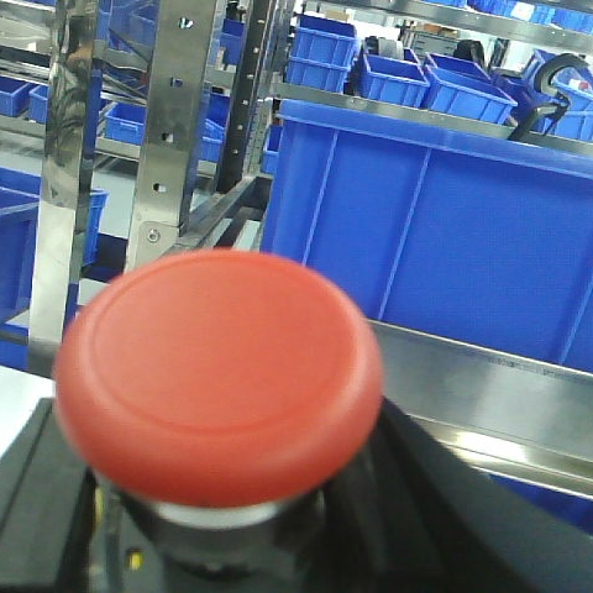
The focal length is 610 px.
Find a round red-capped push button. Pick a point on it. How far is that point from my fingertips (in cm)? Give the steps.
Where the fingertips would meet: at (208, 428), depth ≈ 12.0 cm
Round red-capped push button: at (219, 373), depth ≈ 7.9 cm
Ahead = object depth - fingertip depth = 7.9 - 12.0 = -4.1 cm
Right of the fingertips ≈ 0.1 cm
Down from the fingertips ≈ -1.7 cm
Straight-line distance = √(ahead² + right² + down²) = √((-4.1)² + 0.1² + (-1.7)²) = 4.4 cm
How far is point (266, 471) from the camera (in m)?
0.07
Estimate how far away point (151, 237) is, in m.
0.61
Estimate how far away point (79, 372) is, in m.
0.08
